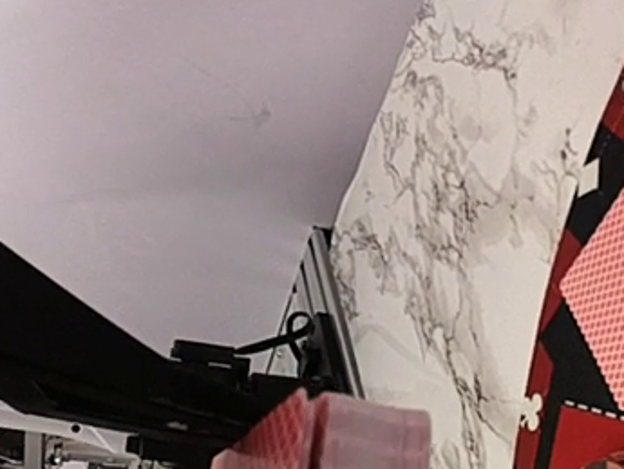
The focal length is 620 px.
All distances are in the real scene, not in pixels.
What's the distance between the point at (605, 468) and the point at (433, 96)? Roughly is fine. Spell it out.
Twenty-eight centimetres.
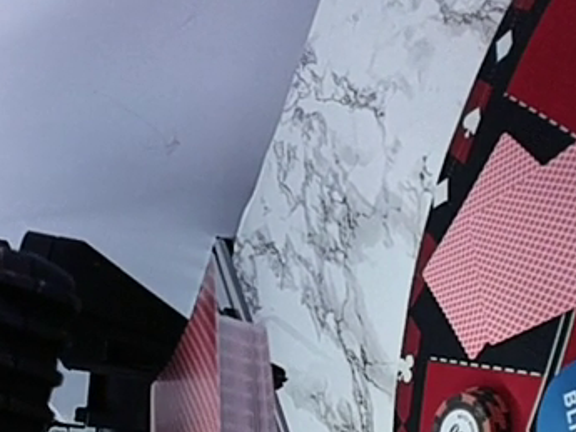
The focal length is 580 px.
What's the distance between the point at (508, 20) and the point at (179, 291)? Roughly is fine. Spell it out.
Fifty-seven centimetres.
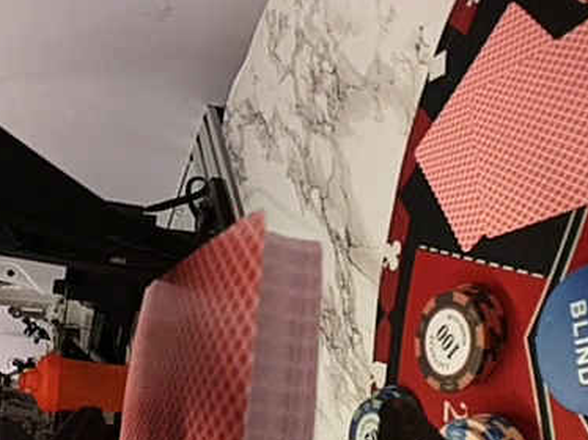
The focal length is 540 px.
What's the distance between the point at (407, 85) and the point at (417, 286)? Roughly is fine. Spell it out.
Ten centimetres.
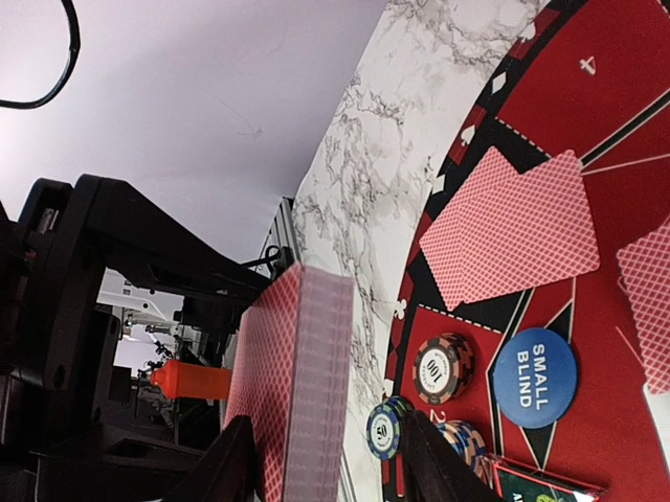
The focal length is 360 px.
What's the distance between the point at (521, 45) and the point at (601, 420)? Roughly is fine. Spell it out.
Twenty-two centimetres.
